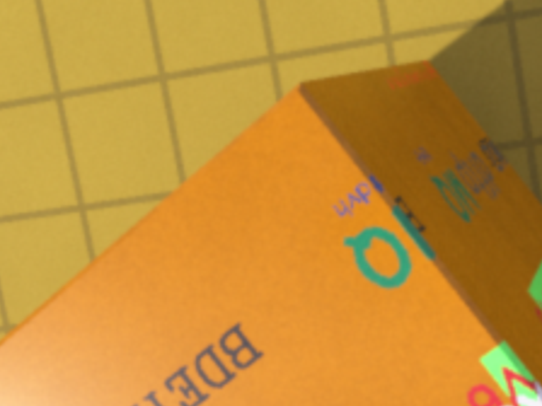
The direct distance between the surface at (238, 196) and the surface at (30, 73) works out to 11.2 centimeters.
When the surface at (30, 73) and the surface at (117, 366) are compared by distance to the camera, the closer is the surface at (117, 366).
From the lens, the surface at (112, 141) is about 23.8 centimeters away.
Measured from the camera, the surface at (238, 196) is 14.3 centimeters away.
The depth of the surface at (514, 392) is 13.5 centimeters.
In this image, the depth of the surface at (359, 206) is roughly 13.8 centimeters.
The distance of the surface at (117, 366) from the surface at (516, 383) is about 5.4 centimeters.
